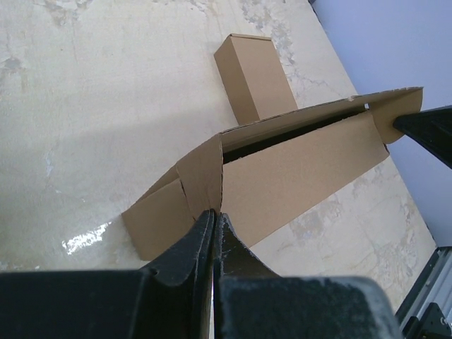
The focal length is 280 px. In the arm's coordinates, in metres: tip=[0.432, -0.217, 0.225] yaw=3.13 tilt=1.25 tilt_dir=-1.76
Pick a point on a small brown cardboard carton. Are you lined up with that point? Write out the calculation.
Small brown cardboard carton: pixel (261, 172)
Where the gripper would land if lowered vertically: (149, 243)
Error right in the image ≈ 0.047 m
Error up in the image ≈ 0.041 m
Image right, in the arm's axes = (cos(yaw), sin(yaw)) = (cos(3.13), sin(3.13)) = (-1.000, 0.012)
Image up, in the arm's axes = (-sin(yaw), cos(yaw)) = (-0.012, -1.000)
Move = error right * image right + error up * image up = 0.047 * (-1.000, 0.012) + 0.041 * (-0.012, -1.000) = (-0.047, -0.040) m
Goal = tip + move = (0.432, -0.217) + (-0.047, -0.040) = (0.385, -0.257) m
Distance to move = sqrt((-0.047)^2 + (-0.040)^2) = 0.062 m
Lined up (within 0.02 m)? 0.062 >= 0.02, so no
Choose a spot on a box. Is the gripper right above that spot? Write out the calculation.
Box: pixel (251, 72)
Where the gripper would land if lowered vertically: (149, 243)
Error right in the image ≈ 0.136 m
Error up in the image ≈ 0.272 m
Image right, in the arm's axes = (cos(yaw), sin(yaw)) = (cos(3.13), sin(3.13)) = (-1.000, 0.012)
Image up, in the arm's axes = (-sin(yaw), cos(yaw)) = (-0.012, -1.000)
Move = error right * image right + error up * image up = 0.136 * (-1.000, 0.012) + 0.272 * (-0.012, -1.000) = (-0.139, -0.270) m
Goal = tip + move = (0.432, -0.217) + (-0.139, -0.270) = (0.293, -0.487) m
Distance to move = sqrt((-0.139)^2 + (-0.270)^2) = 0.304 m
Lined up (within 0.02 m)? 0.304 >= 0.02, so no
